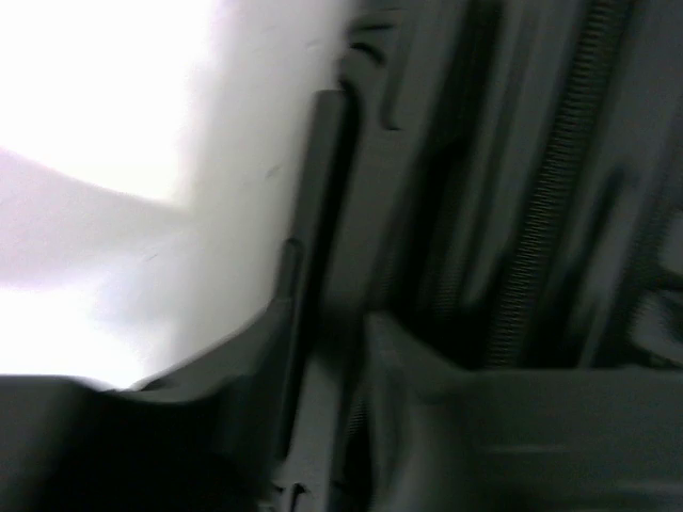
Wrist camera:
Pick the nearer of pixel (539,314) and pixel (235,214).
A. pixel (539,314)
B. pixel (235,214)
A.

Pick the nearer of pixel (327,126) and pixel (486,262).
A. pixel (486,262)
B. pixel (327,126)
A.

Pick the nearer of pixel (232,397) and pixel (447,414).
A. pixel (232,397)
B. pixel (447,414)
B.

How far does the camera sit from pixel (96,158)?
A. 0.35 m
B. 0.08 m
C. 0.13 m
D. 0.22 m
C.

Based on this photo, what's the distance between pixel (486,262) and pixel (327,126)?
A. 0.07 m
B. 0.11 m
A.

